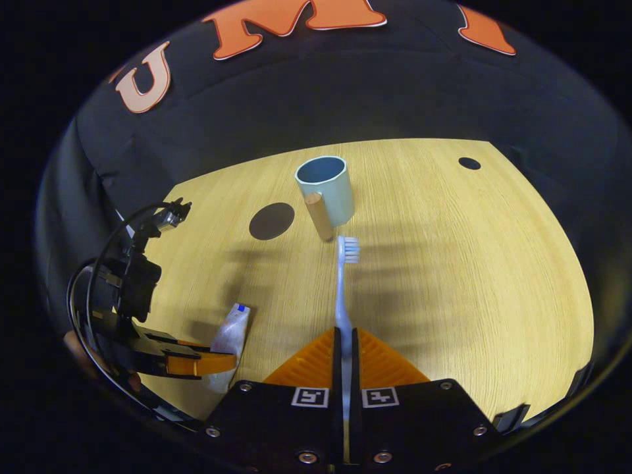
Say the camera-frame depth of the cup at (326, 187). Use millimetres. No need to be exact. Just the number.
277

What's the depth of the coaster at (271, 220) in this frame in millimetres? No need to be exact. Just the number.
393

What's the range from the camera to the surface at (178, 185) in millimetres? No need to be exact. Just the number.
703

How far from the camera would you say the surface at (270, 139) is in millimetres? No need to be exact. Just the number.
516

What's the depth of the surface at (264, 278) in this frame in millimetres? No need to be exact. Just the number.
311

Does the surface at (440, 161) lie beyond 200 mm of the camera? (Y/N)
Y

